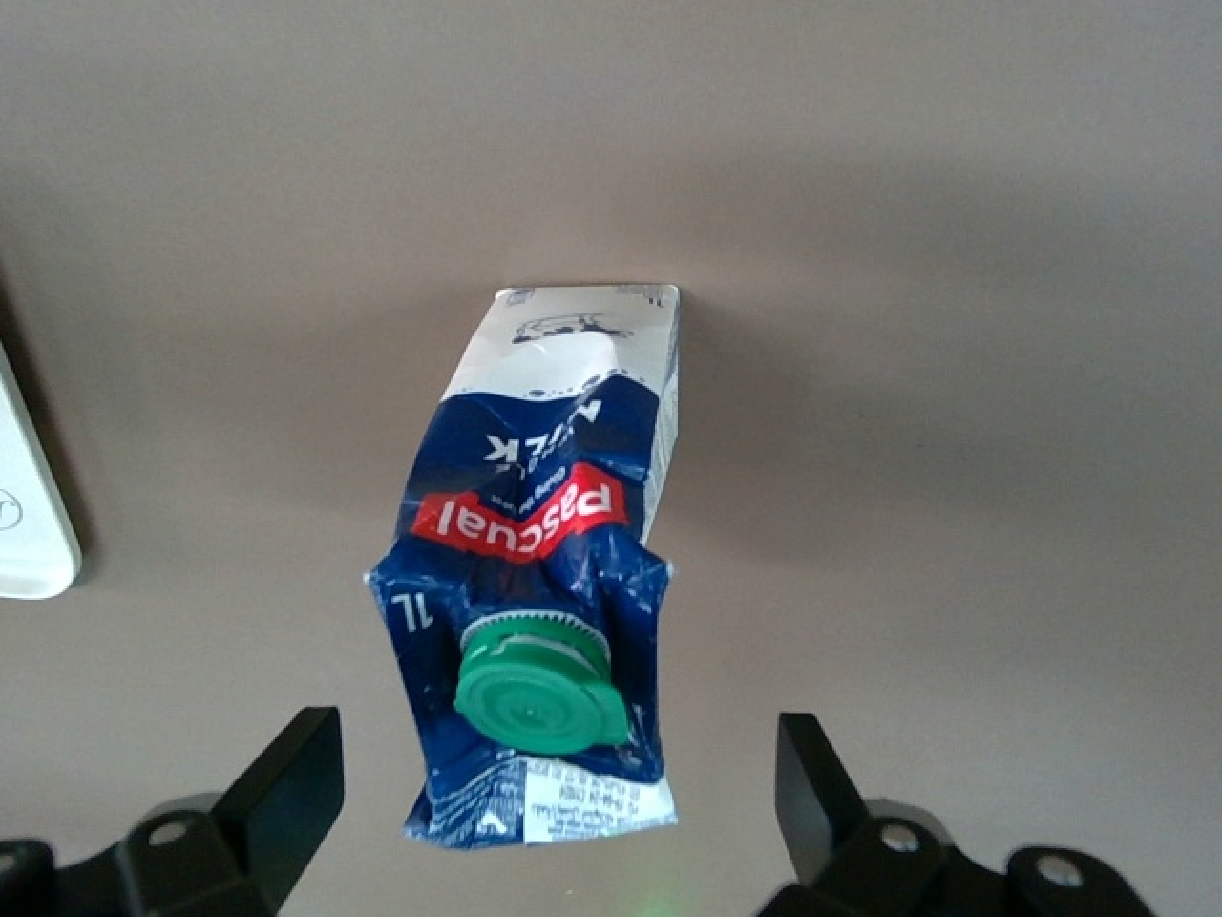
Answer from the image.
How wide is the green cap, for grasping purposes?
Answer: 3.0 centimeters
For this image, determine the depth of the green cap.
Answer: 14.1 centimeters
